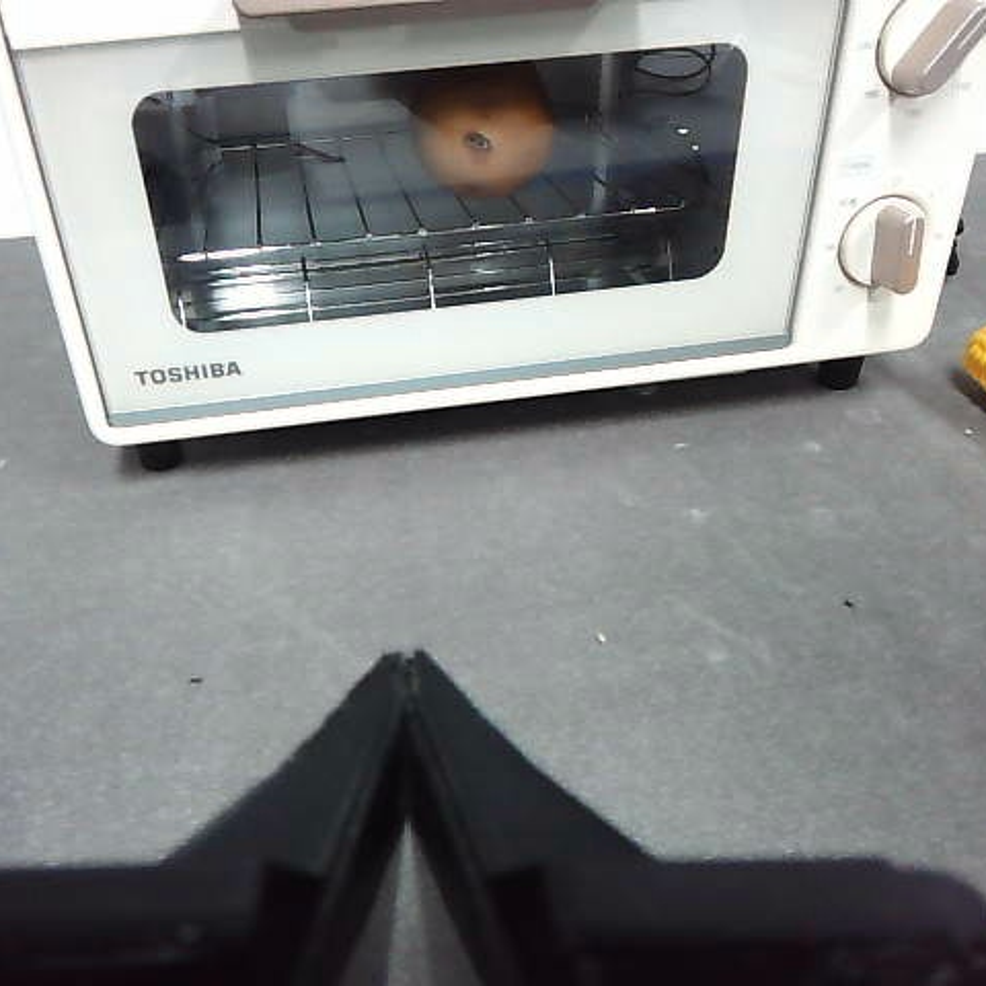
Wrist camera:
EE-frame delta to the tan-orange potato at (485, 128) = 2.9 centimetres right, then 7.7 centimetres up, then 25.9 centimetres forward
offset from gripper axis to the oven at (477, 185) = 2.7 centimetres right, then 5.7 centimetres up
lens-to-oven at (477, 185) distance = 35.0 centimetres
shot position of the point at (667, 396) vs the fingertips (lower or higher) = higher
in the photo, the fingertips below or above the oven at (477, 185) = below
